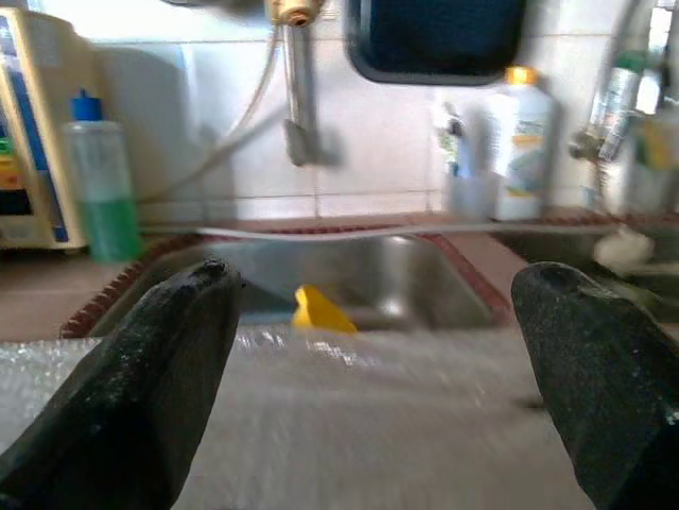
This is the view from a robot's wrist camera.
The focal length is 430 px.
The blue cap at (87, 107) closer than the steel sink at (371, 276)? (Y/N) Y.
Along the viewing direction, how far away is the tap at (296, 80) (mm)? Around 632 millimetres.
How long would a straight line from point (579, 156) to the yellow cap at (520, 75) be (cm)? Around 18.3 centimetres.
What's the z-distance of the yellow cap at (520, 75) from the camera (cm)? Around 62.0 centimetres.
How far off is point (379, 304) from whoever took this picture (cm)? Around 66.7 centimetres.
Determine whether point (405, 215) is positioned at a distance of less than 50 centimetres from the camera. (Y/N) N.
